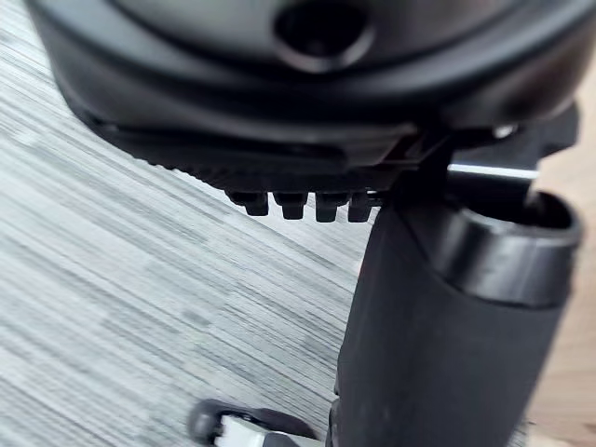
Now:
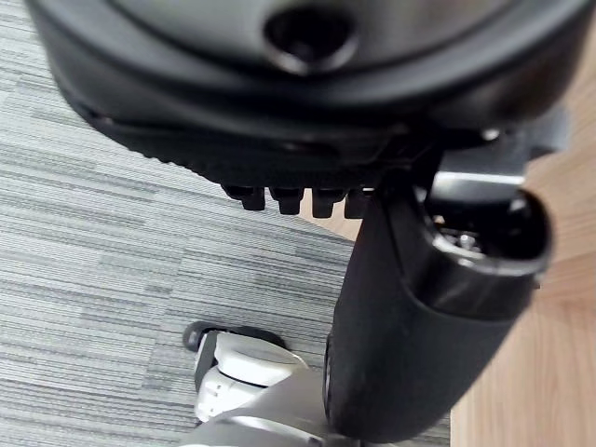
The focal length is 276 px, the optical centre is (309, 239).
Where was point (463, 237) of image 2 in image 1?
moved
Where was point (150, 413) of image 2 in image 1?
out of view
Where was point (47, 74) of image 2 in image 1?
hidden
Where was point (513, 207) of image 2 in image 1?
moved
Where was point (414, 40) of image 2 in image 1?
moved
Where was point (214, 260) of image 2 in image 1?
[265, 304]
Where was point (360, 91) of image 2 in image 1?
moved
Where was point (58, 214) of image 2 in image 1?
[125, 205]
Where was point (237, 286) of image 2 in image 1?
[281, 343]
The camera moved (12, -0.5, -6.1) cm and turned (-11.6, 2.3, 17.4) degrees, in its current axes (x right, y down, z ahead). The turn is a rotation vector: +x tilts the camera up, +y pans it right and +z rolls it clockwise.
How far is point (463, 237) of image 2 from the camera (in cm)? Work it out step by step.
Same point in image 1: it moved, so can't triangulate
Depth by eye ~ 5.0 cm
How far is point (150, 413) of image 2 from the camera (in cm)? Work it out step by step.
Same point in image 1: out of view, so can't triangulate
Depth by eye ~ 48.0 cm
